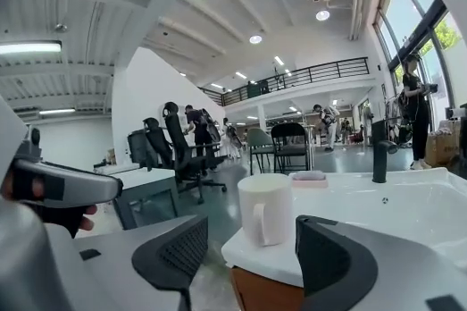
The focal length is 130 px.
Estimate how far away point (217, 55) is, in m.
6.373
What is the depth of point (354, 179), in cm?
36.6
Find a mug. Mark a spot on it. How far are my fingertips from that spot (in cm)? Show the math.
Where the fingertips would meet: at (243, 213), depth ~ 10.7 cm
Mug: at (266, 213), depth ~ 16.1 cm
Forward = object depth - fingertip depth = 16.1 - 10.7 = 5.4 cm
Right of the fingertips ~ 2.6 cm
Down from the fingertips ~ 2.8 cm
Straight-line distance = sqrt(forward**2 + right**2 + down**2) = sqrt(5.4**2 + 2.6**2 + 2.8**2) = 6.6 cm
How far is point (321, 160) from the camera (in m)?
2.751
